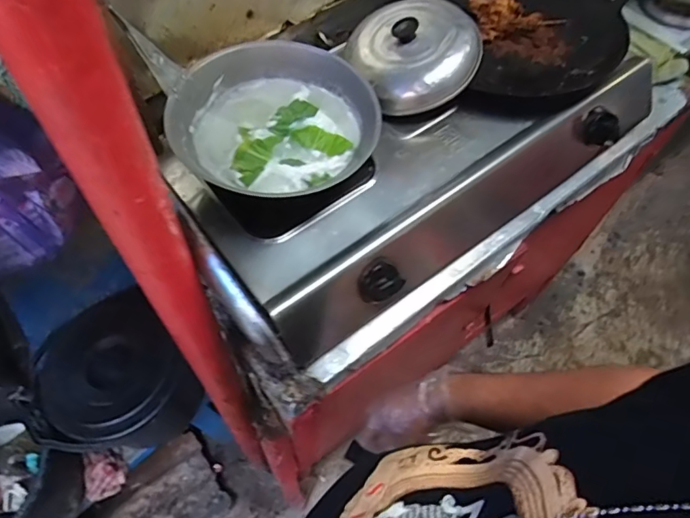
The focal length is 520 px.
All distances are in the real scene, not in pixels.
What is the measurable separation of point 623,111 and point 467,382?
19.01 inches

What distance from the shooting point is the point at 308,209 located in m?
0.654

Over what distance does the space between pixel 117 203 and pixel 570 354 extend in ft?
4.765

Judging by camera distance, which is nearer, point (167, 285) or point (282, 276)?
point (167, 285)

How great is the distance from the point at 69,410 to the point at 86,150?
0.783 metres

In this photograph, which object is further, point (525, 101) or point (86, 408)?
point (86, 408)

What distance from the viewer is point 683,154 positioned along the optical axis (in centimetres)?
182.8

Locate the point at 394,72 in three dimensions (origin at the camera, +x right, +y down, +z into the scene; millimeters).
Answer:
(64, -250, 697)

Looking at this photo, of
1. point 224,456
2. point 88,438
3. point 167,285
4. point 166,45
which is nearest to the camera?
point 167,285

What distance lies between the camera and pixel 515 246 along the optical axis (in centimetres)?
75.8

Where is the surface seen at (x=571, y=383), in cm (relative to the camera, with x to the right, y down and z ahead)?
(21.7, 12.0, 52.3)

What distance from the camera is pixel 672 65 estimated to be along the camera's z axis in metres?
0.908

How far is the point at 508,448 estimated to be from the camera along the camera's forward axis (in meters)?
0.350

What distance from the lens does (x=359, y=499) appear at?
15.42 inches

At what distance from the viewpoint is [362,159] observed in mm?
625

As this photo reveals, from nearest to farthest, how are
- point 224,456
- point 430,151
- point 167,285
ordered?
point 167,285 < point 430,151 < point 224,456

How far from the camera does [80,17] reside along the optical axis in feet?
0.725

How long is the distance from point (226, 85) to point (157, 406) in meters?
0.564

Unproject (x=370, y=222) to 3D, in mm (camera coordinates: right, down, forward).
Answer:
(30, -46, 649)

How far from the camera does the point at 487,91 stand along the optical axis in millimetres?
711

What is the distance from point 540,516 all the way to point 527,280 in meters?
1.165

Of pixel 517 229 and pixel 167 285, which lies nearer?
pixel 167 285

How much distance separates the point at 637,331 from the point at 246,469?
1152 mm
